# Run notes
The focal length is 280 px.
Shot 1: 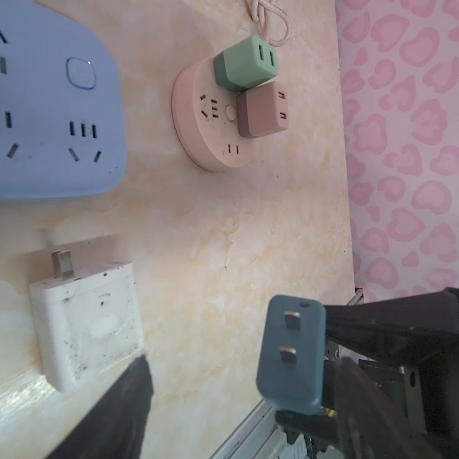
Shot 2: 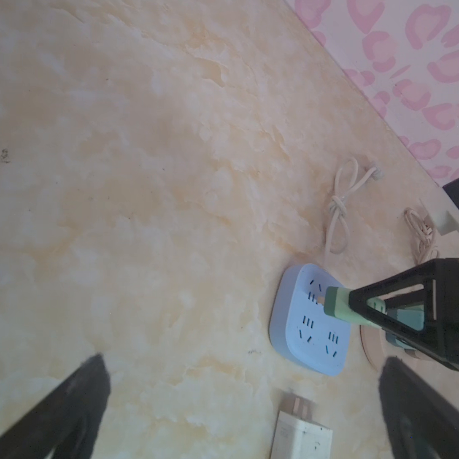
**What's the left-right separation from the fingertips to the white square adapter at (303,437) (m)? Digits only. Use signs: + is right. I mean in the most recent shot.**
+0.060

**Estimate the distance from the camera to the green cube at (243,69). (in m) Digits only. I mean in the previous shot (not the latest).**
0.247

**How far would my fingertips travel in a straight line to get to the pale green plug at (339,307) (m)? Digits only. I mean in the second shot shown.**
0.206

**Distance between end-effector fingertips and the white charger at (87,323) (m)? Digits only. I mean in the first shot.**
0.113

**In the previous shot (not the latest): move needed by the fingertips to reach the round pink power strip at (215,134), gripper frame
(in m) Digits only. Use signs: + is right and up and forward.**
[-0.020, +0.030, +0.202]

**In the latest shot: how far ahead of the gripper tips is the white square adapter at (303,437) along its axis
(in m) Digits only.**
0.087

